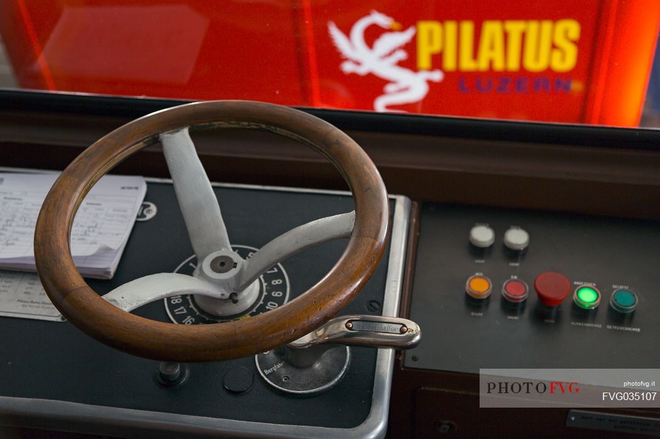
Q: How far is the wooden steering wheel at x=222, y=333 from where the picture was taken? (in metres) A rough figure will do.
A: approximately 0.89 metres
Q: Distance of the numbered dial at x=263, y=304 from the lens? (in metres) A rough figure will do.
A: approximately 1.18 metres
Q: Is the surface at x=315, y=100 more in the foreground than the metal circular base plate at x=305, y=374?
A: no
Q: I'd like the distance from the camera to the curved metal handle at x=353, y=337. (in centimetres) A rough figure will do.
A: approximately 105 centimetres
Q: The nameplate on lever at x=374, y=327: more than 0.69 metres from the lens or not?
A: yes
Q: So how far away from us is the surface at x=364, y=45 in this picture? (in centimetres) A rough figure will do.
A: approximately 123 centimetres
